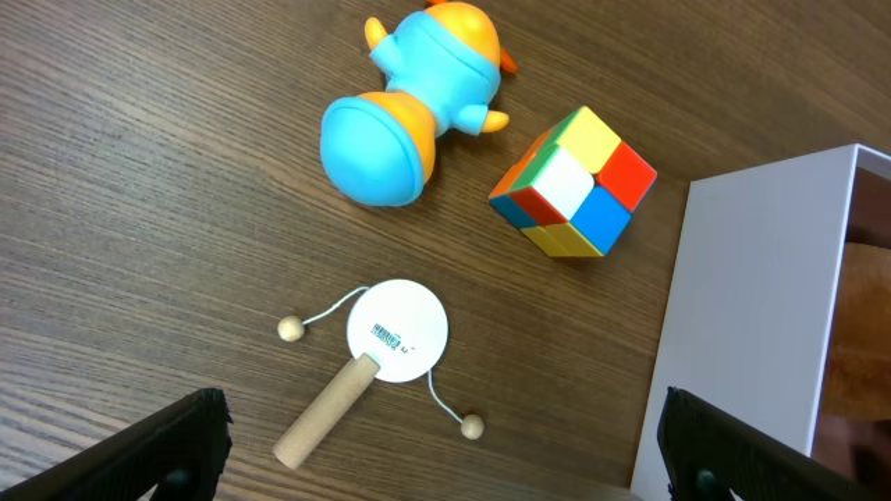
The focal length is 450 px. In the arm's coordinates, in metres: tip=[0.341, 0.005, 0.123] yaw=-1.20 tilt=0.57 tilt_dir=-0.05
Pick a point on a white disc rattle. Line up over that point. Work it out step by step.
White disc rattle: at (397, 324)
Spot straight below the gripper: (376, 336)
Offset right in the image ≈ 0.011 m
Offset up in the image ≈ 0.005 m
Image right, in the arm's axes = (cos(yaw), sin(yaw)) = (cos(-1.20), sin(-1.20)) = (0.362, -0.932)
Image up, in the arm's axes = (-sin(yaw), cos(yaw)) = (0.932, 0.362)
Move = offset right × image right + offset up × image up = 0.011 × (0.362, -0.932) + 0.005 × (0.932, 0.362) = (0.009, -0.008) m
Target = tip + move = (0.341, 0.005) + (0.009, -0.008) = (0.350, -0.003) m
Length of the move = √(0.009² + (-0.008)²) = 0.012 m
Lined up before the move (within 0.02 m)? 0.012 < 0.02, so yes
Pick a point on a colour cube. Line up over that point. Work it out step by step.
Colour cube: at (567, 195)
Spot straight below the gripper: (376, 336)
Offset right in the image ≈ 0.079 m
Offset up in the image ≈ 0.066 m
Image right, in the arm's axes = (cos(yaw), sin(yaw)) = (cos(-1.20), sin(-1.20)) = (0.362, -0.932)
Image up, in the arm's axes = (-sin(yaw), cos(yaw)) = (0.932, 0.362)
Move = offset right × image right + offset up × image up = 0.079 × (0.362, -0.932) + 0.066 × (0.932, 0.362) = (0.090, -0.050) m
Target = tip + move = (0.341, 0.005) + (0.090, -0.050) = (0.431, -0.045) m
Length of the move = √(0.090² + (-0.050)²) = 0.103 m
Lined up before the move (within 0.02 m)? 0.103 ≥ 0.02, so no
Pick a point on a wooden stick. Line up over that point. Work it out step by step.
Wooden stick: at (295, 446)
Spot straight below the gripper: (376, 336)
Offset right in the image ≈ -0.035 m
Offset up in the image ≈ -0.045 m
Image right, in the arm's axes = (cos(yaw), sin(yaw)) = (cos(-1.20), sin(-1.20)) = (0.362, -0.932)
Image up, in the arm's axes = (-sin(yaw), cos(yaw)) = (0.932, 0.362)
Move = offset right × image right + offset up × image up = -0.035 × (0.362, -0.932) + (-0.045) × (0.932, 0.362) = (-0.055, 0.016) m
Target = tip + move = (0.341, 0.005) + (-0.055, 0.016) = (0.286, 0.021) m
Length of the move = √((-0.055)² + 0.016²) = 0.057 m
Lined up before the move (within 0.02 m)? 0.057 ≥ 0.02, so no
